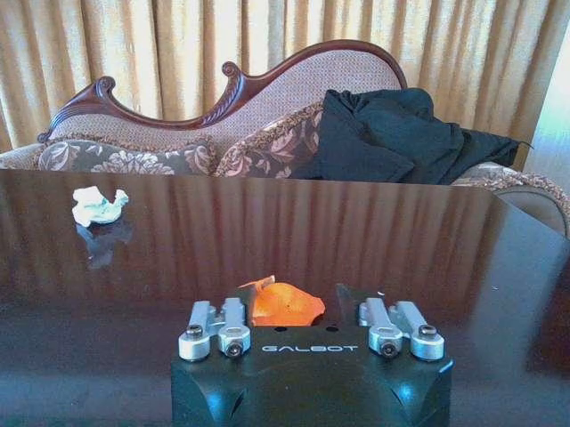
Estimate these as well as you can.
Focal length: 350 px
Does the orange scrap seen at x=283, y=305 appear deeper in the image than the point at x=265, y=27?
No.
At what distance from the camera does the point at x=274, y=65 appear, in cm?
196.5 centimeters, roughly.
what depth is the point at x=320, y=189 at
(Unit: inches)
17.8 inches.
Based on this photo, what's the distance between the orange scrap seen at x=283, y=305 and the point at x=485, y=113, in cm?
About 238.6 centimeters, straight-line.
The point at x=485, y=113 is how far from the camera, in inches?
The camera is 83.7 inches from the point at x=485, y=113.
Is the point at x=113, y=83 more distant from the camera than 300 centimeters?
No.
